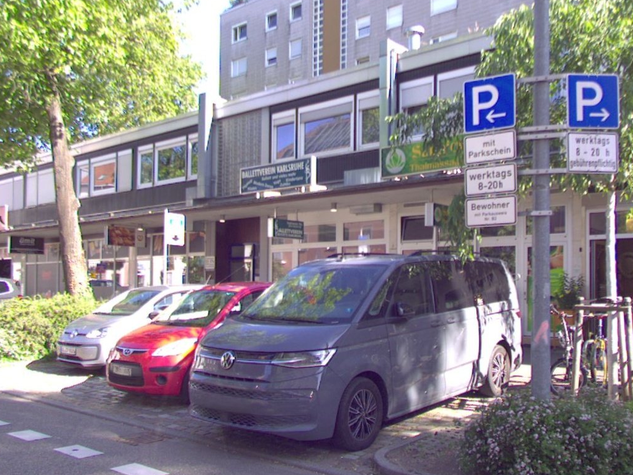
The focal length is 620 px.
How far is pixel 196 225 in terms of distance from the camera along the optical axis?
21079 millimetres

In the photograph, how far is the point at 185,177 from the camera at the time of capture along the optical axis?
72.7 feet

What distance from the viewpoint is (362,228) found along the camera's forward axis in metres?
18.1

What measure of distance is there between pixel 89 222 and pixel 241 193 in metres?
5.88

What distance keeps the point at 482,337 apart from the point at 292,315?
2.59m

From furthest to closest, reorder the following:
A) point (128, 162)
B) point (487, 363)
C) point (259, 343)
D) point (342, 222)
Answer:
point (128, 162)
point (342, 222)
point (487, 363)
point (259, 343)

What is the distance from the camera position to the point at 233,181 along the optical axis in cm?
2043

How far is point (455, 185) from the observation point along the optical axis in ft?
43.4

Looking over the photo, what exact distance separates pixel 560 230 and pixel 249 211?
2617 cm

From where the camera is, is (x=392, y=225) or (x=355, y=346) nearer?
(x=355, y=346)

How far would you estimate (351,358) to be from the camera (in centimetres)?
558

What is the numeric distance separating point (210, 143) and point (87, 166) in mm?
8226

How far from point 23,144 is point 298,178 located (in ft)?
21.1

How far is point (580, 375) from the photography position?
8.86m

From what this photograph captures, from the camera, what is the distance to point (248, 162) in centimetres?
2003

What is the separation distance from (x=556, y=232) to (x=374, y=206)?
1000 inches

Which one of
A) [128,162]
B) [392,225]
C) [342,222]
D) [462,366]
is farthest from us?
[128,162]

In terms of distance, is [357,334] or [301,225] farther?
[301,225]

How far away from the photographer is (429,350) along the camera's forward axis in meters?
6.57

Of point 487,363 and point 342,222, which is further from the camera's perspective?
point 342,222

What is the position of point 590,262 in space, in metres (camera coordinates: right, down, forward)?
(5.77, 0.52, 12.88)

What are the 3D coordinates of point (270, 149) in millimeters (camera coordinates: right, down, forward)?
(-1415, -2614, 19268)

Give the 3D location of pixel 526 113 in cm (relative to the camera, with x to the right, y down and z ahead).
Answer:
(169, -96, 498)
